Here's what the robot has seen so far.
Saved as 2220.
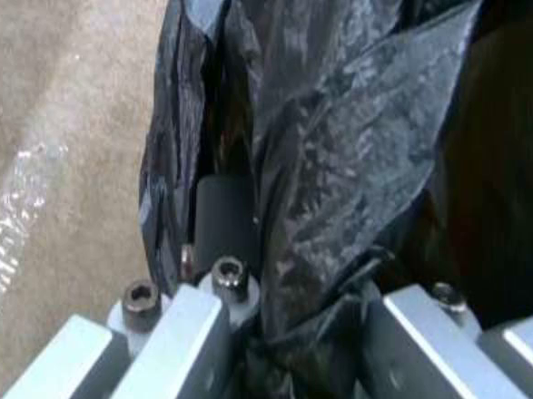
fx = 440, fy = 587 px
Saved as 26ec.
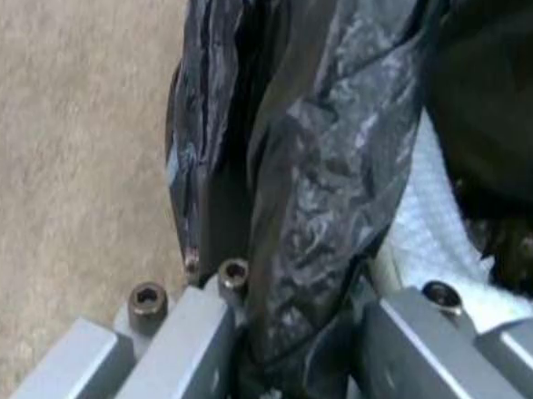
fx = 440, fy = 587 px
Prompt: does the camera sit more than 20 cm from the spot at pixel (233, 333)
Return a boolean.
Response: False

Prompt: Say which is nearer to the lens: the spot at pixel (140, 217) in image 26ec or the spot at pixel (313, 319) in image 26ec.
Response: Of the spot at pixel (140, 217) in image 26ec and the spot at pixel (313, 319) in image 26ec, nearest the camera position is the spot at pixel (313, 319) in image 26ec.

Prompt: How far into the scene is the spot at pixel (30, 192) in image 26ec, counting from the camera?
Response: The distance between the lens and the spot at pixel (30, 192) in image 26ec is 30.6 cm.

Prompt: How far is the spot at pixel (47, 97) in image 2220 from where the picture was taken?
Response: The distance between the lens and the spot at pixel (47, 97) in image 2220 is 49.3 cm.

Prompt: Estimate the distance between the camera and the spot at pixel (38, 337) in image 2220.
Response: The spot at pixel (38, 337) in image 2220 sits 39.7 cm from the camera.

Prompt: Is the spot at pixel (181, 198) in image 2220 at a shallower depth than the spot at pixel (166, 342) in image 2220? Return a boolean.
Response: False

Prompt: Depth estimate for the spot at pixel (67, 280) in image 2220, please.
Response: Relative to the camera, the spot at pixel (67, 280) in image 2220 sits at a depth of 42.5 cm.

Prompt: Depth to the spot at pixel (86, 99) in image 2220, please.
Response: The estimated depth of the spot at pixel (86, 99) in image 2220 from the camera is 50.9 cm.

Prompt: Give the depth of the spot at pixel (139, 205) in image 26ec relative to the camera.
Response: Relative to the camera, the spot at pixel (139, 205) in image 26ec sits at a depth of 33.2 cm.

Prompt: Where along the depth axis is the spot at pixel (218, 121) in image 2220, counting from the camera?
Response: The spot at pixel (218, 121) in image 2220 lies at roughly 13.4 cm from the camera.

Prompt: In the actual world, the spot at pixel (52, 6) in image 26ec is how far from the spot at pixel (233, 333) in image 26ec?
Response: The vector from the spot at pixel (52, 6) in image 26ec to the spot at pixel (233, 333) in image 26ec has a length of 28.4 cm.

